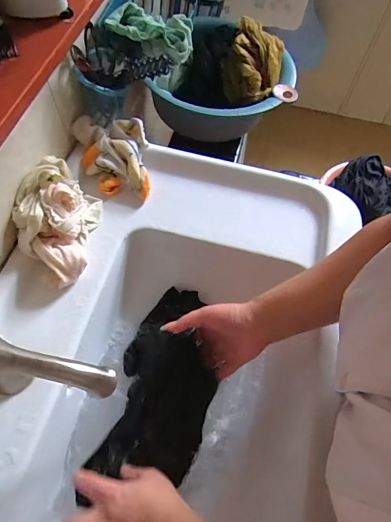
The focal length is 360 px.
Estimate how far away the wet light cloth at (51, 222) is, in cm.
48.1
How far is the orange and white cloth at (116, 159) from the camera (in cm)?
55.6
